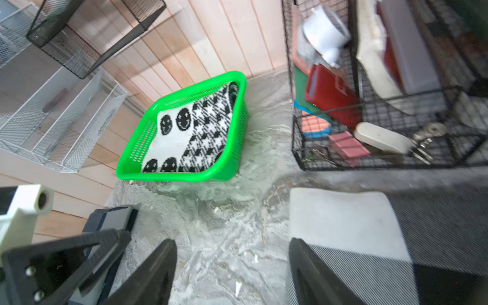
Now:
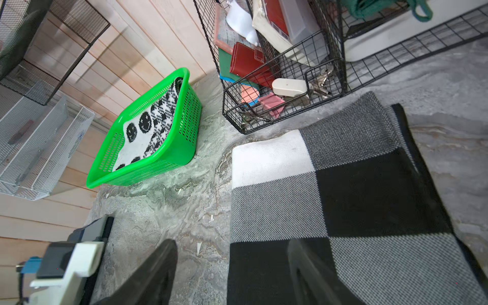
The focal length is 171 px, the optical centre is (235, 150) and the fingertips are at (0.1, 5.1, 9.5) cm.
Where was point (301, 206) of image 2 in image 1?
[389, 302]
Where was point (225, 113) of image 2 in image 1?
[295, 148]
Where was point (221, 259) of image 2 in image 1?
out of view
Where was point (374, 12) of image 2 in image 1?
out of view
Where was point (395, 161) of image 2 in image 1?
out of view
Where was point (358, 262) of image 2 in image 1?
out of view
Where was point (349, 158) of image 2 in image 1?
[467, 266]
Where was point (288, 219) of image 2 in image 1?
out of view
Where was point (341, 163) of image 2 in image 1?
[454, 268]
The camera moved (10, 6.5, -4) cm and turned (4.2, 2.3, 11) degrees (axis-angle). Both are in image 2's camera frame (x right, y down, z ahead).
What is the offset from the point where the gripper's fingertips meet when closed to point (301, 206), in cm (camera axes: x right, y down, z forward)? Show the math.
Same point in image 1: (389, 302)
Lens distortion: small
With the camera's turn undone = (389, 302) rotated by (-4.2, -2.3, -11) degrees = (414, 286)
Disparity in x = 414 - 301 = 113 px
Pixels from centre = 414 - 235 = 179 px
Depth = (focal length * move right - pixels from centre * move ahead) / disparity = (171 * 10 - 179 * (-4)) / 113 = (1710 - (-716)) / 113 = 2426 / 113 = 21.5 cm
Right of the camera ~ 8.3 cm
Down from the camera ~ 6.6 cm
From the fingertips = (right, down, depth) - fingertips = (8.3, 6.6, 21.5) - (0.1, 5.1, 9.5) = (8.2, 1.5, 12.0) cm
Between the fingers? no
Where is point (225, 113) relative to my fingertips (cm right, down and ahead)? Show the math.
Same point in image 1: (295, 148)
Lens distortion: small
With the camera's turn undone = (295, 148) rotated by (-4.2, -2.3, -11) degrees = (287, 150)
Disparity in x = 287 - 225 = 62 px
Pixels from centre = 287 - 235 = 52 px
Depth = (focal length * move right - pixels from centre * move ahead) / disparity = (171 * 10 - 52 * (-4)) / 62 = (1710 - (-208)) / 62 = 1918 / 62 = 30.9 cm
Right of the camera ~ -1.9 cm
Down from the camera ~ -6.3 cm
From the fingertips = (right, down, depth) - fingertips = (-1.9, -6.3, 30.9) - (0.1, 5.1, 9.5) = (-2.0, -11.4, 21.4) cm
Between the fingers? no
